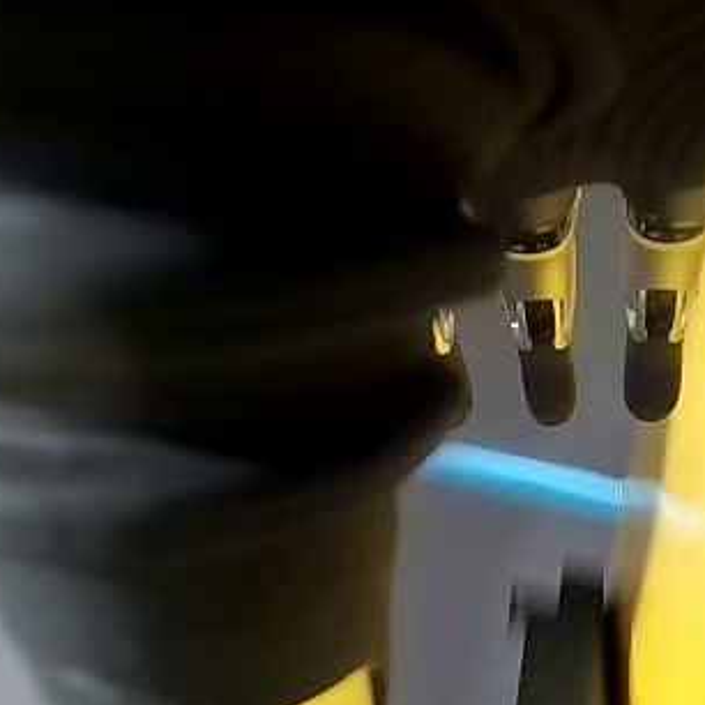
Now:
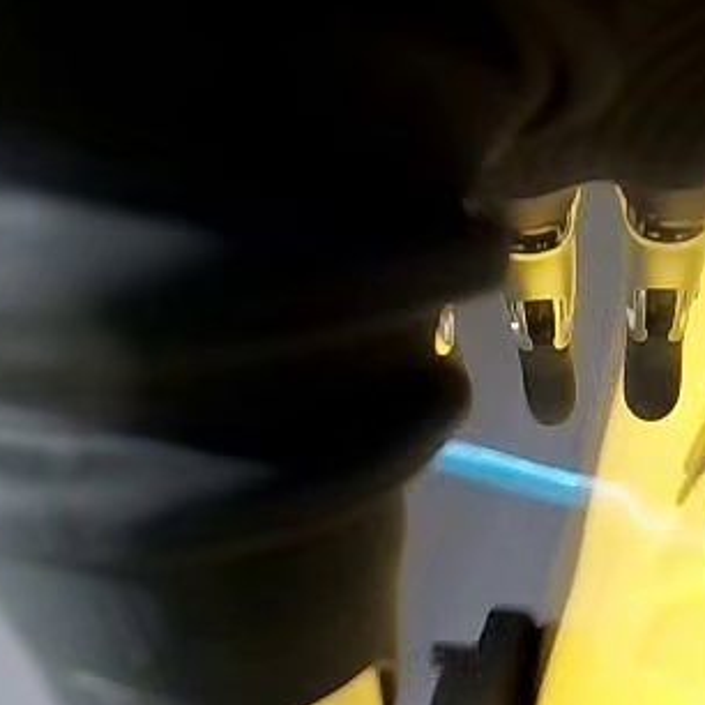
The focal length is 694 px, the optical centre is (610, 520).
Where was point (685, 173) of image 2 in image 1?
on the gripper
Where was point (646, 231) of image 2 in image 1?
on the gripper
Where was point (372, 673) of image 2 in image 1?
on the gripper
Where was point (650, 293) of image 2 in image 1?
on the gripper
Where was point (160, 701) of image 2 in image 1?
on the gripper
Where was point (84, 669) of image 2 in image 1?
on the gripper
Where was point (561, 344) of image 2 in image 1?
on the gripper
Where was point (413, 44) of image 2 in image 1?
on the gripper
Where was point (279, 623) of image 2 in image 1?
on the gripper
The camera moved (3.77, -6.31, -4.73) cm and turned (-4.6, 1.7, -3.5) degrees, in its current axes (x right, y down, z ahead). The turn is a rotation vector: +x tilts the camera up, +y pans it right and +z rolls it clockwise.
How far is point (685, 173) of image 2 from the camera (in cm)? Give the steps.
In image 1: it moves with the camera, so can't triangulate
Estimated depth ≈ 6.6 cm
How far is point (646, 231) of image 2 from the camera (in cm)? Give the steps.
In image 1: it moves with the camera, so can't triangulate
Estimated depth ≈ 11.3 cm
